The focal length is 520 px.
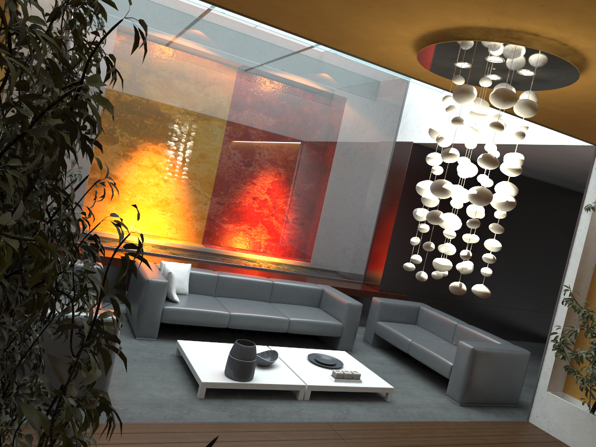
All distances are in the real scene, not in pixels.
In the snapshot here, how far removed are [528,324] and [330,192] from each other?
485 centimetres

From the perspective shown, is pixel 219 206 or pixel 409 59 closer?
pixel 409 59

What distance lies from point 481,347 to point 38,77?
17.8ft

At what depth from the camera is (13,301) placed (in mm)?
1305

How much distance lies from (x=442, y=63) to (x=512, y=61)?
523mm

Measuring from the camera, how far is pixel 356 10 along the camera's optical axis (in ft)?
10.0

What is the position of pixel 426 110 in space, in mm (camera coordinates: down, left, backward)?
(-1735, -1976, -7910)

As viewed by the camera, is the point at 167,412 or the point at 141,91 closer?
the point at 167,412

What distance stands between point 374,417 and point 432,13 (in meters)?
3.51

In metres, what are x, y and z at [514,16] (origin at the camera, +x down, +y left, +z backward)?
(-1.07, -1.11, -2.65)

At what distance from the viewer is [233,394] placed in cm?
458

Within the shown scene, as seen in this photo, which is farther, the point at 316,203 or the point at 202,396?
the point at 316,203

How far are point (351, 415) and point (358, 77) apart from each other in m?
5.25

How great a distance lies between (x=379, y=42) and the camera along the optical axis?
3.54 m

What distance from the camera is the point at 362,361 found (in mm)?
6357

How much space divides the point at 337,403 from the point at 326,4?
3519 mm

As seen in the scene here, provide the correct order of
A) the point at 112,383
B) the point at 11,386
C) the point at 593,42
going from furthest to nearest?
the point at 112,383 > the point at 593,42 > the point at 11,386

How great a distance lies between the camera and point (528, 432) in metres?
5.18

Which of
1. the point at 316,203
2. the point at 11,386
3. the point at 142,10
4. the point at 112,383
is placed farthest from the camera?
the point at 316,203

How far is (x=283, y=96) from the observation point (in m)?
7.56

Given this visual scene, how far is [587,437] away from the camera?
4920 mm

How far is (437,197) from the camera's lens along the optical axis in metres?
3.20

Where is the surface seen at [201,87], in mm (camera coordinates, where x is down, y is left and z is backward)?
(-1863, 1323, -7045)
